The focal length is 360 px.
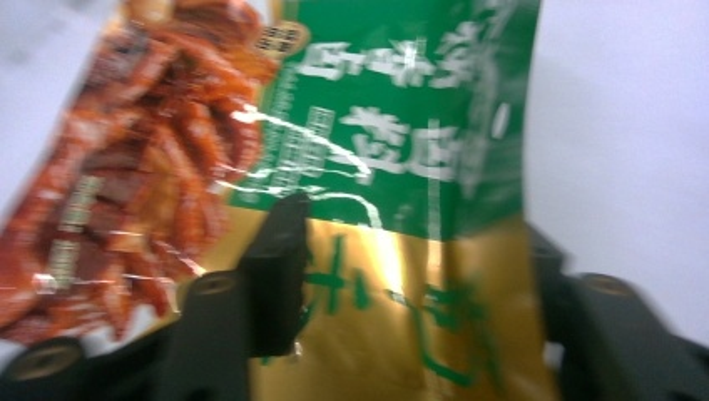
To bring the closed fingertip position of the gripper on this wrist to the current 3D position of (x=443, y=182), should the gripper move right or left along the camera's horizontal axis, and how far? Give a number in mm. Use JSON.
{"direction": "right", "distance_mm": 21}

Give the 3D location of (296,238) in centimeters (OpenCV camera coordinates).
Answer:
(-1.3, 0.9, 8.1)

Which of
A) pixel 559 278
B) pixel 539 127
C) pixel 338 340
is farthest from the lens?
pixel 539 127

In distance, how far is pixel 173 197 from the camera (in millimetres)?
132

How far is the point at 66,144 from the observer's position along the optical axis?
158mm

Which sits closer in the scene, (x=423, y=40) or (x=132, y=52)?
(x=423, y=40)

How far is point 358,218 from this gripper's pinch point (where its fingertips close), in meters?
0.010

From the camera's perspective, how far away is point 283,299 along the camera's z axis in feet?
0.244

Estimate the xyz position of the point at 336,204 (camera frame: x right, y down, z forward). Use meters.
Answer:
(-0.006, 0.002, 0.122)

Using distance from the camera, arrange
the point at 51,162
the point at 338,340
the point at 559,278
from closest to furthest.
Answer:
the point at 559,278, the point at 338,340, the point at 51,162

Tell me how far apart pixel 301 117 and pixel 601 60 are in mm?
117

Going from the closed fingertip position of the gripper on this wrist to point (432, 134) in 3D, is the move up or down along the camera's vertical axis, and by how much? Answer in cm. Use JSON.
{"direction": "up", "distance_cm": 2.9}

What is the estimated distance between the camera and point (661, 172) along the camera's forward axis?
0.392ft

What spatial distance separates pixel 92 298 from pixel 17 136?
0.342 ft

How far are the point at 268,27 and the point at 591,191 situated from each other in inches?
5.67

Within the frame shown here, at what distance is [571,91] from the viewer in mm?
136

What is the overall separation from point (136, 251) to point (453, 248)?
0.110 metres

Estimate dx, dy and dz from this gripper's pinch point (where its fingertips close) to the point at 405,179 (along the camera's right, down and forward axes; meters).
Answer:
(0.008, -0.013, 0.010)

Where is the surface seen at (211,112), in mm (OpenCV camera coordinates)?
(-56, -34, 142)

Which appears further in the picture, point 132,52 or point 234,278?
point 132,52

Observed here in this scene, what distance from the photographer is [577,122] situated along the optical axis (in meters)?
0.131

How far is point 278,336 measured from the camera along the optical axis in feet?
0.249

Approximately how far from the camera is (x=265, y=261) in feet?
0.239

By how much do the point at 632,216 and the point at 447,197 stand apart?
0.060 meters

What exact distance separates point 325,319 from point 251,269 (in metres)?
0.047

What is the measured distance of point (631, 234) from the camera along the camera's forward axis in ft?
0.377
